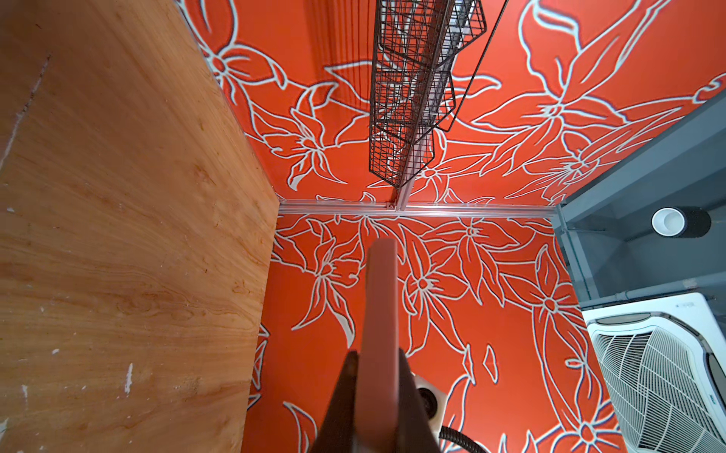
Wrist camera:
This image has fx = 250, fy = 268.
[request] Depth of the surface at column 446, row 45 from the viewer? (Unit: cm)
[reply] Close to 38.8 centimetres.
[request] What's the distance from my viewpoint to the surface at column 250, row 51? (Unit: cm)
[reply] About 42.8 centimetres.
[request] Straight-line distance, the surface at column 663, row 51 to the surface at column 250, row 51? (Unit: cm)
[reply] Roughly 68.6 centimetres.
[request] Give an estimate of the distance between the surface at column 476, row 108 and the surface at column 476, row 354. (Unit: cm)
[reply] Just about 60.2 centimetres.
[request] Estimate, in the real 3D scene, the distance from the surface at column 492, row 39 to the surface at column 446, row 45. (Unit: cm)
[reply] The distance is about 8.5 centimetres.
